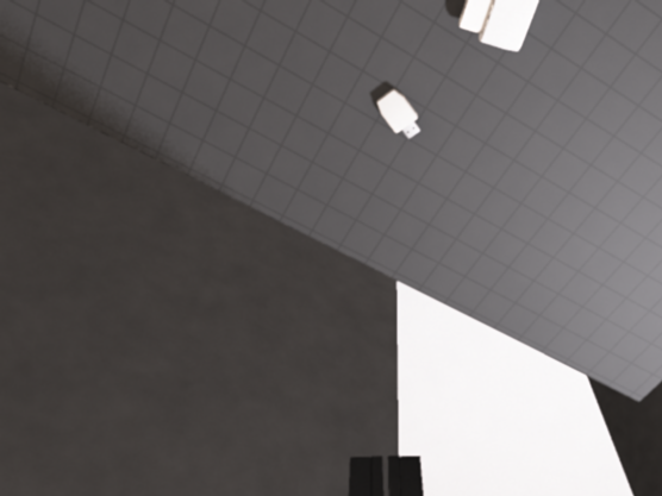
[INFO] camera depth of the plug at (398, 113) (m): 0.34
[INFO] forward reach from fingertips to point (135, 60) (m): 0.25
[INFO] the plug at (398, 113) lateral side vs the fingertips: right
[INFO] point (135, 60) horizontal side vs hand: left
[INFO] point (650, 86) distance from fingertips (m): 0.28
